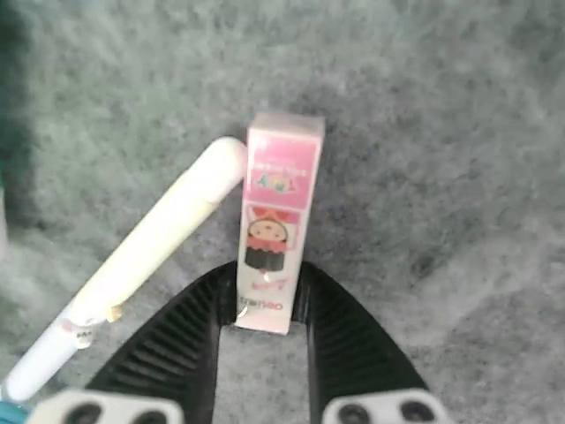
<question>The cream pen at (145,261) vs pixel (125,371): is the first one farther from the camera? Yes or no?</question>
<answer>Yes</answer>
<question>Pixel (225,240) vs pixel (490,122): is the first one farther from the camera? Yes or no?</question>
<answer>Yes</answer>
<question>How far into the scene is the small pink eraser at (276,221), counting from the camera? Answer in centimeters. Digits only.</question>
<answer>9.5</answer>
